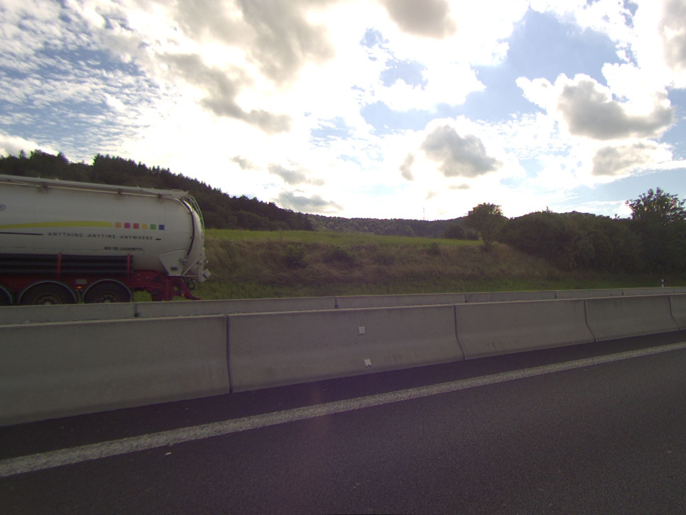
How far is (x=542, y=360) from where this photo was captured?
6284mm

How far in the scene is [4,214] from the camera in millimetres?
11102

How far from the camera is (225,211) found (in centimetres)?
1376

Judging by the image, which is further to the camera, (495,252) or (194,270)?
(495,252)

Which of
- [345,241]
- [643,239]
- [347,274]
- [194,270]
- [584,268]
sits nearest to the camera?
[194,270]

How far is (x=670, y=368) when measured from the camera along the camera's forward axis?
19.5ft

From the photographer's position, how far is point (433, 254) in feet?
110

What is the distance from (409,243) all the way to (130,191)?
25.0 metres

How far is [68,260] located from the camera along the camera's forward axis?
38.6ft

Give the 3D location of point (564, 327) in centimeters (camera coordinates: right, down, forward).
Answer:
(425, 129, 785)

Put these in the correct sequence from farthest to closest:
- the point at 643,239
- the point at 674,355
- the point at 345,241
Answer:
the point at 643,239
the point at 345,241
the point at 674,355

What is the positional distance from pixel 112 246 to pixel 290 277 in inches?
546

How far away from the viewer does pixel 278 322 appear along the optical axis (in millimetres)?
5283

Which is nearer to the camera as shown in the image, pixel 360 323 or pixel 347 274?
pixel 360 323

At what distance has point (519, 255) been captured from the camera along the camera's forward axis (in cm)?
3951

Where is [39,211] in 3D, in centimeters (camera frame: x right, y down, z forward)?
(-772, -112, 1128)

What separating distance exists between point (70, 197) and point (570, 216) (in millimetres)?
47699

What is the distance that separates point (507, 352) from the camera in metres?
6.72

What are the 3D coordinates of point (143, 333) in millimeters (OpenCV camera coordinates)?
(-2075, 762, 4550)

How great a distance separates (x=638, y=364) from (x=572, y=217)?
4444 centimetres

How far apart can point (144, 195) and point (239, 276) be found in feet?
12.7

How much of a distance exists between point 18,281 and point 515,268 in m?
33.7

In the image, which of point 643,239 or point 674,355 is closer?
point 674,355
